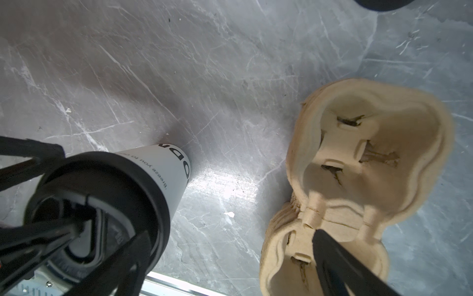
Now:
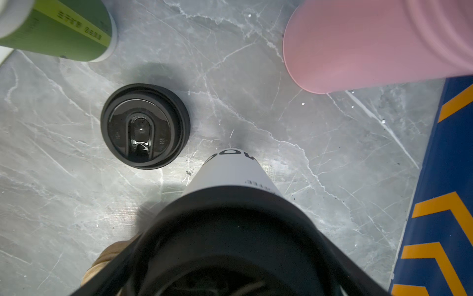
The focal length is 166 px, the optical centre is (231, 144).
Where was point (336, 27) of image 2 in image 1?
out of view
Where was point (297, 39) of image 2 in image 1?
out of view
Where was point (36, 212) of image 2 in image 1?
[206, 54]
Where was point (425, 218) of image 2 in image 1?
out of view
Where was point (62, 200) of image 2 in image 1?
[240, 44]
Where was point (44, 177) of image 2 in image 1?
[230, 8]
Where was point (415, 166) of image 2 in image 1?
out of view
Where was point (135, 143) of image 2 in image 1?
out of view
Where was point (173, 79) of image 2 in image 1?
out of view
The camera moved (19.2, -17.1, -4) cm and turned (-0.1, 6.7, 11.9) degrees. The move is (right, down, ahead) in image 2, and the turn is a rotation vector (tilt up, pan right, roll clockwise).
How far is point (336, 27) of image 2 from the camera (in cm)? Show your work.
Same point in image 1: out of view, so can't triangulate
Depth ~ 11.4 cm
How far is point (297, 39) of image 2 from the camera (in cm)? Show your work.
Same point in image 1: out of view, so can't triangulate
Depth ~ 16.6 cm
